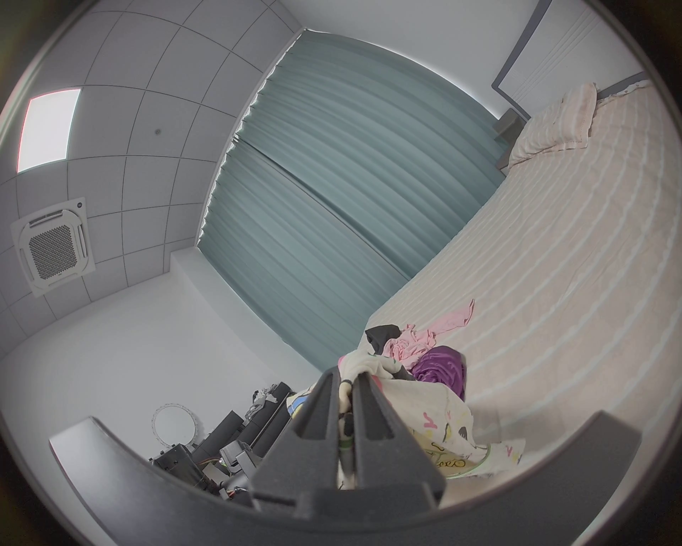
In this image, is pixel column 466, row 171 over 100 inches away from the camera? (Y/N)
N.
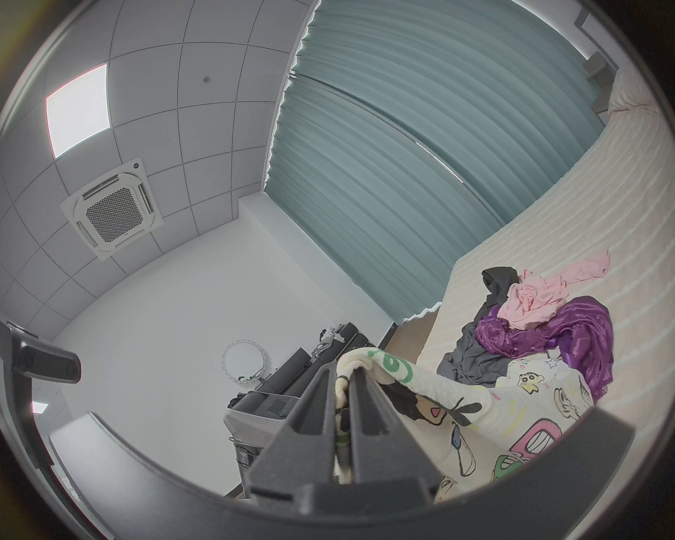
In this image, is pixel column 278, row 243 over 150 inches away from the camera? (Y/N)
N.
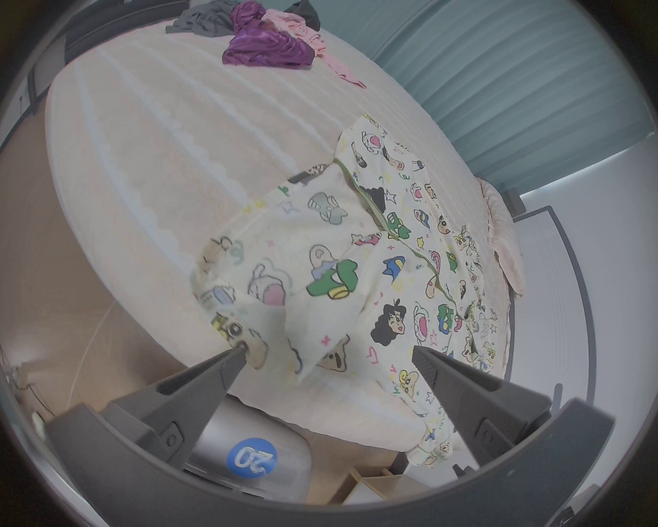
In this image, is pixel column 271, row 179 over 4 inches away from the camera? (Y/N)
Y.
